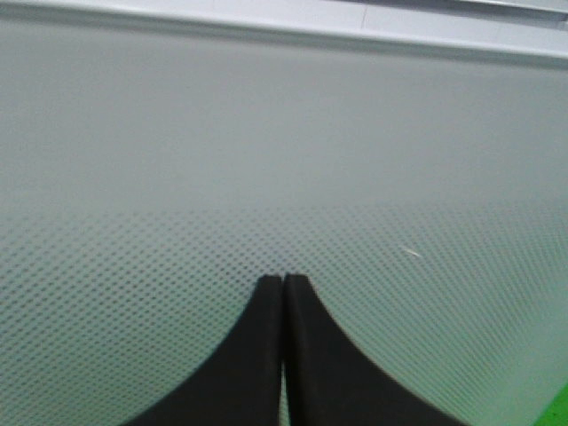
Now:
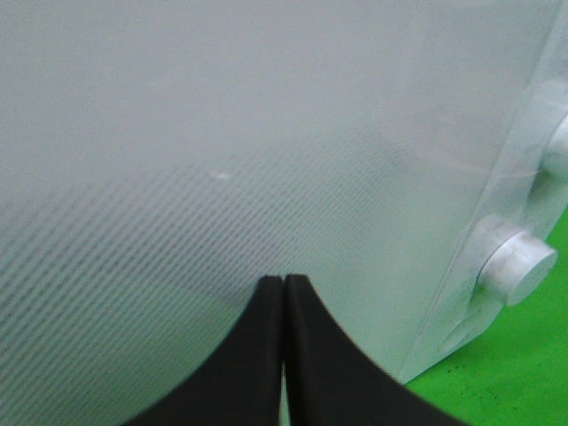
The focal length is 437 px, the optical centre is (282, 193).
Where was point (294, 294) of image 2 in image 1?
on the gripper
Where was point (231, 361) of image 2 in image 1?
on the gripper
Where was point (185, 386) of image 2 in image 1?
on the gripper
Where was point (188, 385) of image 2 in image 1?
on the gripper
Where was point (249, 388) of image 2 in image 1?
on the gripper
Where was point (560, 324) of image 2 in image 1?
out of view
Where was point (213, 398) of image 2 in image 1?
on the gripper
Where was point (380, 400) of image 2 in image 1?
on the gripper
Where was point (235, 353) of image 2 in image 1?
on the gripper
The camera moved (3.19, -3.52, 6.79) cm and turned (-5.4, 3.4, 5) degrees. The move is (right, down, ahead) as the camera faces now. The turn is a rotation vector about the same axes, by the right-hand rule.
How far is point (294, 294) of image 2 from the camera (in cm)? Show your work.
Match in image 1: it moves with the camera, so can't triangulate
Depth ≈ 10.3 cm
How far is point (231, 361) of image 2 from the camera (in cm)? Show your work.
Match in image 1: it moves with the camera, so can't triangulate
Depth ≈ 7.7 cm
